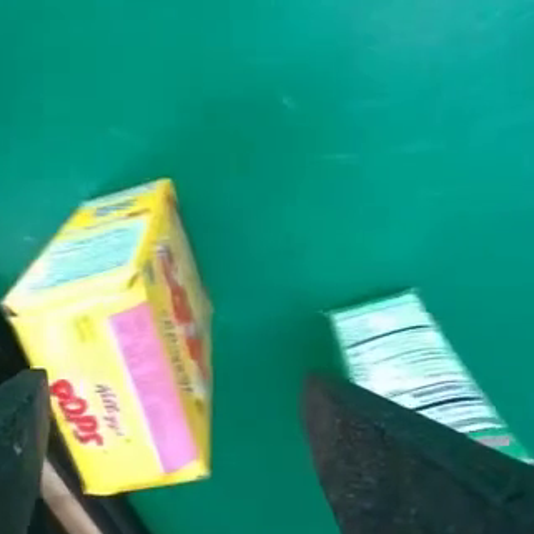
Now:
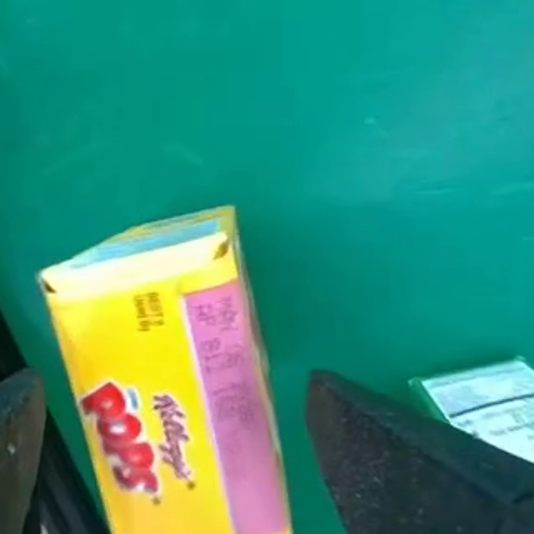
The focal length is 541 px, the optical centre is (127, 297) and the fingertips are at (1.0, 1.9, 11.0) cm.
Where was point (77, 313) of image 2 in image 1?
[35, 331]
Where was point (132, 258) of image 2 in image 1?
[69, 286]
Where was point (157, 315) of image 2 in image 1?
[90, 331]
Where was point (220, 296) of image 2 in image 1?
[134, 315]
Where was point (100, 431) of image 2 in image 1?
[61, 408]
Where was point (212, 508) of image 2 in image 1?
[143, 453]
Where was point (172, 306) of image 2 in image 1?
[100, 325]
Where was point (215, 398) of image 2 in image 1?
[138, 382]
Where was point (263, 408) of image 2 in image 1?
[177, 379]
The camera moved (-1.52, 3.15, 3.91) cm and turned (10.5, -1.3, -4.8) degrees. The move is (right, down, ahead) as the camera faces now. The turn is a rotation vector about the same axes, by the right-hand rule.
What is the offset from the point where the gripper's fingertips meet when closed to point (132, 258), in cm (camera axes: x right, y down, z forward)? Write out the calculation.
Same point in image 1: (69, 286)
Lens distortion: small
With the camera's turn undone = (69, 286) rotated by (-10.5, 1.3, 4.8) degrees = (78, 381)
Parallax in y = 381 - 258 = 123 px
Pixels from centre = 381 - 297 = 84 px
Depth = (focal length * move down - pixels from centre * move ahead) / parallax = (541 * 3.15 - 84 * 3.91) / 123 = (1704.15 - 328.44) / 123 = 1375.71 / 123 = 11.2 cm
Right of the camera = (x - centre x) * depth / focal length = (132 - 127) * 11.2 / 541 = 0.1 cm
Down from the camera = (y - centre y) * depth / focal length = (258 - 297) * 11.2 / 541 = -0.8 cm
Offset = (right, down, depth) - fingertips = (0.1, -0.8, 11.2) - (1.0, 1.9, 11.0) = (-0.9, -2.7, 0.2) cm
Would closing now pinch that exact spot? no
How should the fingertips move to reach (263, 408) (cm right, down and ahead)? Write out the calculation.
Same point in image 1: (177, 379)
Lens distortion: small
With the camera's turn undone = (177, 379) rotated by (-10.5, 1.3, 4.8) degrees = (180, 489)
Parallax in x = 180 - 263 = -83 px
Pixels from centre = 180 - 127 = 53 px
Depth = (focal length * move right - pixels from centre * move ahead) / parallax = (541 * (-1.52) - 53 * 3.91) / (-83) = (-822.32 - 207.23) / (-83) = -1029.55 / (-83) = 12.4 cm
Right of the camera = (x - centre x) * depth / focal length = (263 - 127) * 12.4 / 541 = 3.1 cm
Down from the camera = (y - centre y) * depth / focal length = (408 - 297) * 12.4 / 541 = 2.5 cm
Offset = (right, down, depth) - fingertips = (3.1, 2.5, 12.4) - (1.0, 1.9, 11.0) = (2.1, 0.6, 1.4) cm
Would closing now pinch that exact spot? maybe
